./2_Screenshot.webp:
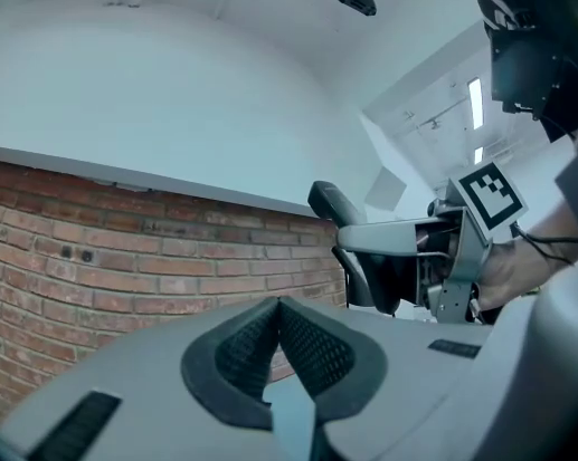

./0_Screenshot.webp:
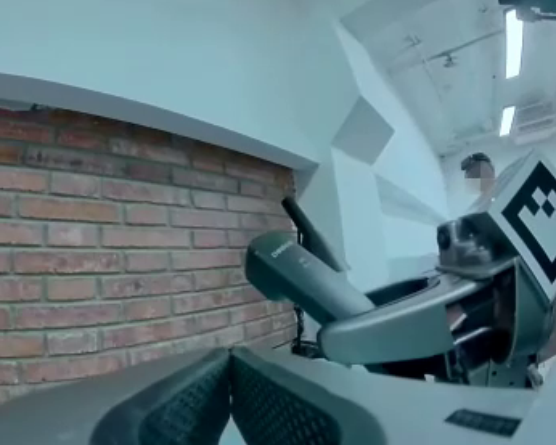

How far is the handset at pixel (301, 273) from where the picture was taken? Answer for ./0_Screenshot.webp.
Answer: 17.2 cm.
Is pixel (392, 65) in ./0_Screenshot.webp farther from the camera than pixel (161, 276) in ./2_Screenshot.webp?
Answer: Yes.
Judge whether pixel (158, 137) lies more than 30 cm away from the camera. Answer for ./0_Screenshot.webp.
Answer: Yes.
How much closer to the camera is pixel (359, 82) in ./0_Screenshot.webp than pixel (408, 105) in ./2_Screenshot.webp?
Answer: 95.8 cm.
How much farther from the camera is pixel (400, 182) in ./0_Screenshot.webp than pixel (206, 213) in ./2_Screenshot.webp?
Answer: 123.1 cm.
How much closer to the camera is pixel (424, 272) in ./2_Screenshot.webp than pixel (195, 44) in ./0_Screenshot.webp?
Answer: 42.4 cm.
